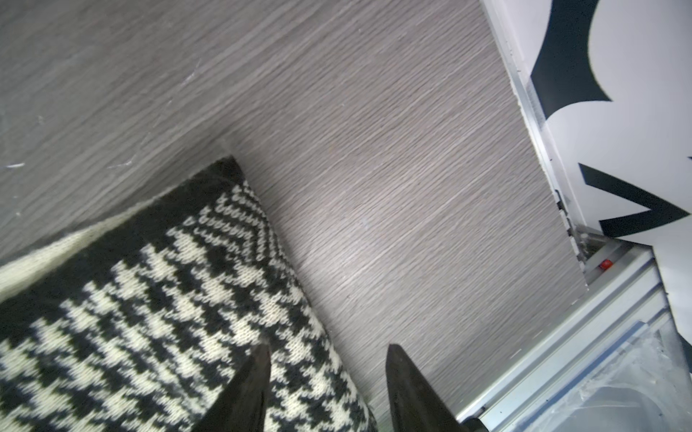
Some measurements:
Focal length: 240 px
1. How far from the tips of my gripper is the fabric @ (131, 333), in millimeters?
123
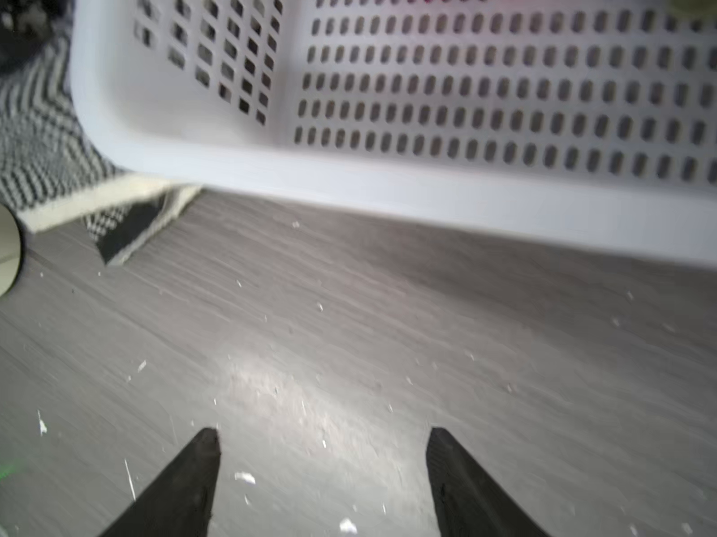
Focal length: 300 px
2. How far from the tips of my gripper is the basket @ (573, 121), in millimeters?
180
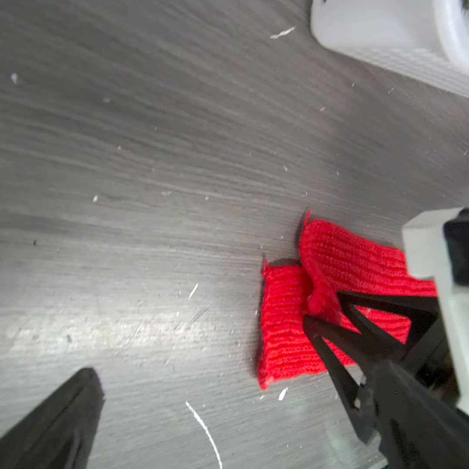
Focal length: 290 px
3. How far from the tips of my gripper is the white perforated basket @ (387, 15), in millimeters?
183
